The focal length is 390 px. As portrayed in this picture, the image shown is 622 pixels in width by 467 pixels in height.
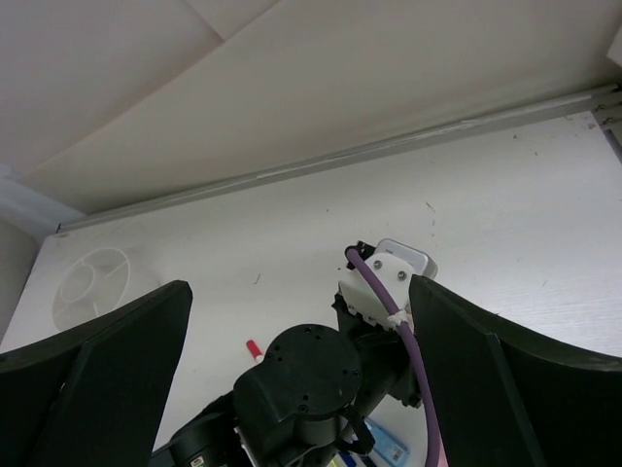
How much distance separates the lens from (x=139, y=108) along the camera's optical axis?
0.616 metres

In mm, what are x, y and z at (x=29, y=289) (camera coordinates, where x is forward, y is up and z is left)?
(793, -111, 592)

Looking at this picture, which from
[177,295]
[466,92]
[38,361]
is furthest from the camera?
[466,92]

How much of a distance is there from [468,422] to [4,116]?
2.742ft

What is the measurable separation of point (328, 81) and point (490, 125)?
27.9cm

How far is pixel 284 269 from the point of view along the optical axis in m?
0.615

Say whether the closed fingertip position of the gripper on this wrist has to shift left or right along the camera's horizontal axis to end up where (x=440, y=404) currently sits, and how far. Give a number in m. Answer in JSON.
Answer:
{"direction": "right", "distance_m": 0.044}

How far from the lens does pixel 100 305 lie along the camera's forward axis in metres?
0.577

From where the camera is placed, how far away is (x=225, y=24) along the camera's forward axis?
494 millimetres

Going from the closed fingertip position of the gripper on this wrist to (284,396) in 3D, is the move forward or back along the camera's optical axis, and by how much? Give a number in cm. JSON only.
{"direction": "forward", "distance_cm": 5.9}

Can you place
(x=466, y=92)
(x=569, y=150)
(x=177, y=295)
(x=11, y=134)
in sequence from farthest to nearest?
1. (x=11, y=134)
2. (x=466, y=92)
3. (x=569, y=150)
4. (x=177, y=295)

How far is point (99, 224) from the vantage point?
828 mm

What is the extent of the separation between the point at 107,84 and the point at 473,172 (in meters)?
0.582

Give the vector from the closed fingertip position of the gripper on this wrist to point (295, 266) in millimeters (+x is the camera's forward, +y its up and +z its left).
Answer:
(461, -28, 21)

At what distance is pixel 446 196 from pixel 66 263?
762 millimetres

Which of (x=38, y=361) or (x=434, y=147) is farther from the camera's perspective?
(x=434, y=147)

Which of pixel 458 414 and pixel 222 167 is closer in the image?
pixel 458 414

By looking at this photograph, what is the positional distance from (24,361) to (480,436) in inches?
3.81

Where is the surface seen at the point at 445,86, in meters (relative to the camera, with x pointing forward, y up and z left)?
(0.595, 0.234, -0.207)

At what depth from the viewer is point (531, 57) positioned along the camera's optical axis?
0.558m

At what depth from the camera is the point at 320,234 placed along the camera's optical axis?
626mm

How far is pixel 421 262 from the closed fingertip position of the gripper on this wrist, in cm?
14.1

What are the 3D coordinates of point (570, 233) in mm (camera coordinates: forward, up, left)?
(499, 3, -339)

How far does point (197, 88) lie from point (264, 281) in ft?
1.033

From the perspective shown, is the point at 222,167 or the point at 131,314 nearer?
the point at 131,314

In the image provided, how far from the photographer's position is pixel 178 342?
135 millimetres

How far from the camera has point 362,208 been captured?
625 mm
